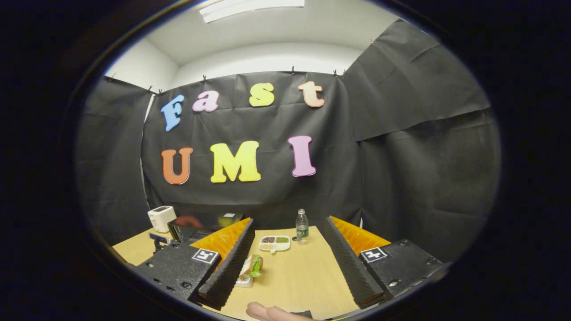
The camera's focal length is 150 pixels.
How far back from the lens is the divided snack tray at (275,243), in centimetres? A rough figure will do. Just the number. 61
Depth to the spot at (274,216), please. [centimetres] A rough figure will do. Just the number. 90
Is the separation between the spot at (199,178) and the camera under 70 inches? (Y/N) Y
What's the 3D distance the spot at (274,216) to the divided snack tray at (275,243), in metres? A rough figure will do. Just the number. 0.29
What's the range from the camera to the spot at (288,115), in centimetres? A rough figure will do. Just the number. 96
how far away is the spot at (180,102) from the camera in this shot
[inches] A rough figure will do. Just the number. 34
